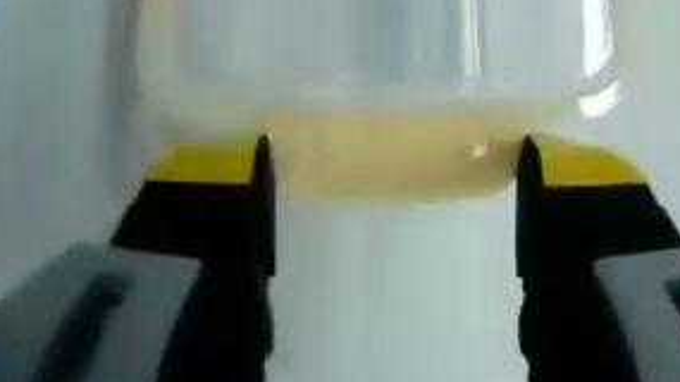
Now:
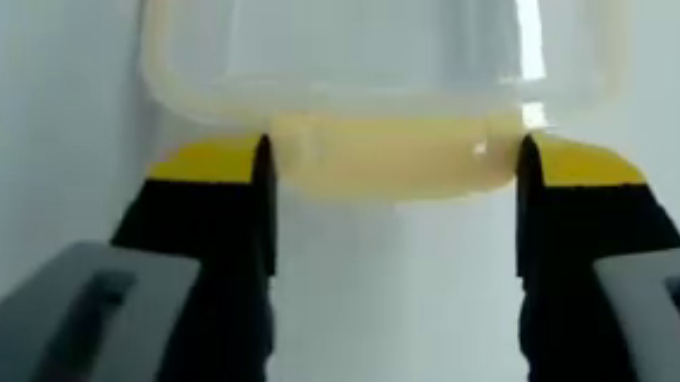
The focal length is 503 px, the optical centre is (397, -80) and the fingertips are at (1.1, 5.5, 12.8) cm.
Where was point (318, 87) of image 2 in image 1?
[317, 86]
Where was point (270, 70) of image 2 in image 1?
[269, 68]
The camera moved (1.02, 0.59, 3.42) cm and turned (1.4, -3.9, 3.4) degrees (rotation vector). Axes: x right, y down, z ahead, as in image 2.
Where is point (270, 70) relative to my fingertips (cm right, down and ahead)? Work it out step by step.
Same point in image 1: (269, 68)
Lens distortion: small
Without the rotation = (269, 68) rotated by (-1.4, 3.9, -3.4) degrees = (313, 86)
Shift in x = 313 - 270 = 43 px
Pixels from centre = 313 - 397 = -84 px
Depth = (focal length × move right - pixels from centre × move ahead) / shift = (503 × 1.02 - (-84) × 3.42) / 43 = (513.06 - (-287.28)) / 43 = 800.34 / 43 = 18.6 cm
Right of the camera ≈ -5.0 cm
Down from the camera ≈ 5.8 cm
From the fingertips = (right, down, depth) - fingertips = (-5.0, 5.8, 18.6) - (1.1, 5.5, 12.8) = (-6.1, 0.3, 5.8) cm
Would closing now pinch that exact spot? no
